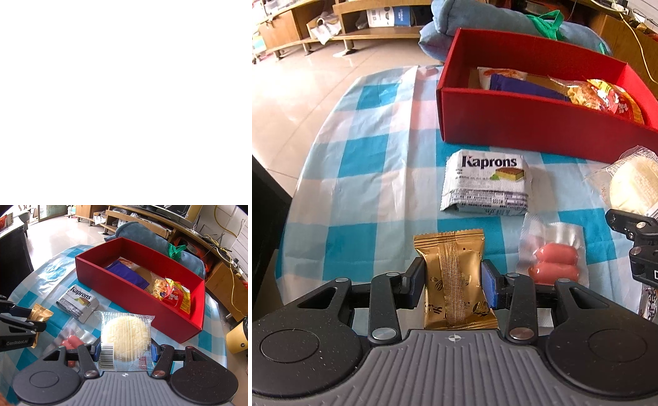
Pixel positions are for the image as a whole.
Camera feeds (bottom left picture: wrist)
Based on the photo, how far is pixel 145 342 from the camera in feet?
0.38

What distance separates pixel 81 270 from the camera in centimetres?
22.6

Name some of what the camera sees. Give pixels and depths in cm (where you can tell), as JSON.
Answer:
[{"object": "red box", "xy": [117, 288], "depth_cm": 20.7}, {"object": "yellow bin", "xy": [237, 339]}, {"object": "blue cushion", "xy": [142, 237], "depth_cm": 31.3}, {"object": "noodle snack bag", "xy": [172, 296], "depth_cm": 21.5}, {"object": "clear-wrapped round pale cake", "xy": [125, 336]}, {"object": "purple packet", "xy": [128, 276], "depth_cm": 25.2}]

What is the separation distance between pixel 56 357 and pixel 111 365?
0.166ft

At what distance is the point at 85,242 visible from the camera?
2.942 ft

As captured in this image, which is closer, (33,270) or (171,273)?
(171,273)

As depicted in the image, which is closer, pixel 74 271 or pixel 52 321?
pixel 52 321

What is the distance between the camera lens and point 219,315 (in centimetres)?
28.9

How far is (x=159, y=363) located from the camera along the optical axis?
0.07 m

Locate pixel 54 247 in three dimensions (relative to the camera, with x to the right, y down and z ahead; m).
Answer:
(-0.668, -0.618, 0.805)

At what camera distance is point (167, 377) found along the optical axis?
5.5 centimetres

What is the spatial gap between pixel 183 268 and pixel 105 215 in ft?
4.05

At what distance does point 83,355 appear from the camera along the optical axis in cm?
7.6

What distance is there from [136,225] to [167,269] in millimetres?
204

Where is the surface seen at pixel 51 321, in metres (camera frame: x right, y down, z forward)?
(-0.146, 0.017, 0.197)

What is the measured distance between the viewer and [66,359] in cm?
7.0

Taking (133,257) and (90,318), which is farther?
(133,257)

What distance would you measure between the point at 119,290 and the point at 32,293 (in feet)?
0.75
